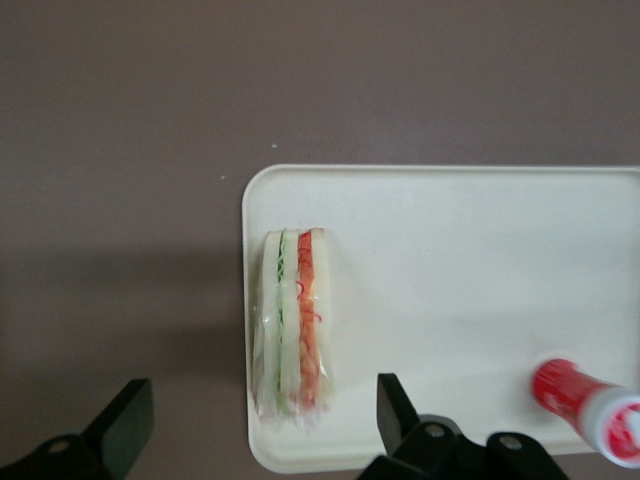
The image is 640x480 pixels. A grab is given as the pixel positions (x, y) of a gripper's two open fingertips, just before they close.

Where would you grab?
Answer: [[239, 334], [333, 329]]

